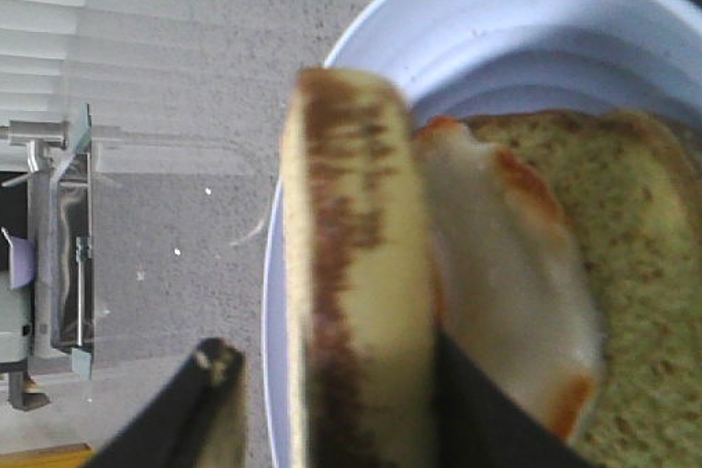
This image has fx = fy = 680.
camera-to-bread at [355, 211] distance: 9.9 centimetres
pre-approach fingertip alignment for the bread at [355, 211]: right 0.4 centimetres / up 3.4 centimetres
